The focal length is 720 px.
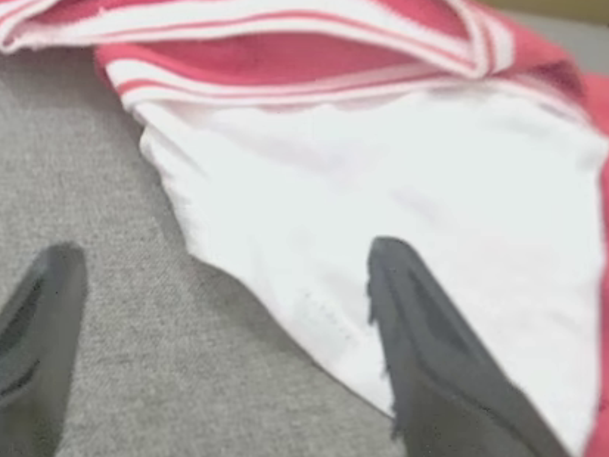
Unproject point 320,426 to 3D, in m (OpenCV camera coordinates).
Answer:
(0.004, 0.046, 0.172)

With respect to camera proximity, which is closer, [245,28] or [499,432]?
[499,432]

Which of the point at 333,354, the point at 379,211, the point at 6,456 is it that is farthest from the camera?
the point at 379,211

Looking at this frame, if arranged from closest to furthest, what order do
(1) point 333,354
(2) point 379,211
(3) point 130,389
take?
(3) point 130,389 → (1) point 333,354 → (2) point 379,211

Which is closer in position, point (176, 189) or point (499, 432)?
point (499, 432)

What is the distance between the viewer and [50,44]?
0.21 m

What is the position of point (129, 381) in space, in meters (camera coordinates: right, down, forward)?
(-0.039, 0.034, 0.158)

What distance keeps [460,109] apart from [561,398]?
3.50 inches

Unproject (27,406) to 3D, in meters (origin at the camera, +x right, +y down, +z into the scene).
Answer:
(-0.031, 0.020, 0.078)

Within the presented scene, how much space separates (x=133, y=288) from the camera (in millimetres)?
177

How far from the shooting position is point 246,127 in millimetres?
206

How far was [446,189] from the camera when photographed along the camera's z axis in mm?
211

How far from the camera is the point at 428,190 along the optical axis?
0.21 meters

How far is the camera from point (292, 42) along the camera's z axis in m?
0.22

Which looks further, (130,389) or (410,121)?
(410,121)

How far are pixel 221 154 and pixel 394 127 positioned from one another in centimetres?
5.2

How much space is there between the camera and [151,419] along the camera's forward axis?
0.508ft

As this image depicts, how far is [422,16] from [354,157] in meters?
0.05

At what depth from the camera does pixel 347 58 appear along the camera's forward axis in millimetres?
218

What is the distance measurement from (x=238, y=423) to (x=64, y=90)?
4.77 inches

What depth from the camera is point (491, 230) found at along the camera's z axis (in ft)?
0.69

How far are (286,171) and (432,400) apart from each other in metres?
0.13
